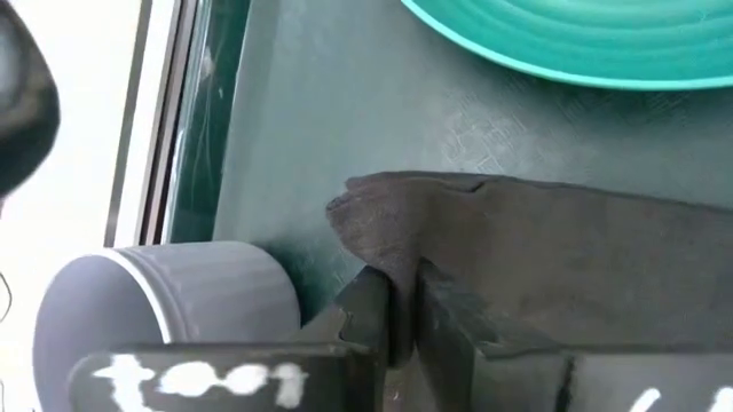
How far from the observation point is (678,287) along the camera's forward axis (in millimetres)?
140

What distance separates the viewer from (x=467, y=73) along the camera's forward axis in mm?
179

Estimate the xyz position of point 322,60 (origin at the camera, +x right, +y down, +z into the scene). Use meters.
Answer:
(-0.027, -0.086, 0.212)

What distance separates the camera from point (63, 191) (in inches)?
12.39

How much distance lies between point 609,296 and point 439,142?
99 millimetres

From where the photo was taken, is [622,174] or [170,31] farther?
[170,31]

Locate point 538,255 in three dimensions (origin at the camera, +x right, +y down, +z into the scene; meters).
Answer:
(0.071, 0.019, 0.156)

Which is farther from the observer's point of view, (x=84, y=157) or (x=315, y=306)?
(x=84, y=157)

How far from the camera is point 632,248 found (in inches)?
5.75

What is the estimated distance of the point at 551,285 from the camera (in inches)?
6.10

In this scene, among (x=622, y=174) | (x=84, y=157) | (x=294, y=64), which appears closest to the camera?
(x=622, y=174)

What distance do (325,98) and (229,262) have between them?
0.103 metres

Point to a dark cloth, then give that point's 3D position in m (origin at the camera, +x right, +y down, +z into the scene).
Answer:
(550, 247), at (0.076, 0.016, 0.155)

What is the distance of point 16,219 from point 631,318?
0.477m

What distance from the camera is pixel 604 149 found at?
0.508 ft

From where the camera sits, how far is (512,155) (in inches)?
6.67

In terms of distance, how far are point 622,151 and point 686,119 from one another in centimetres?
2.4

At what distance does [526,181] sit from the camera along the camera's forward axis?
0.158m
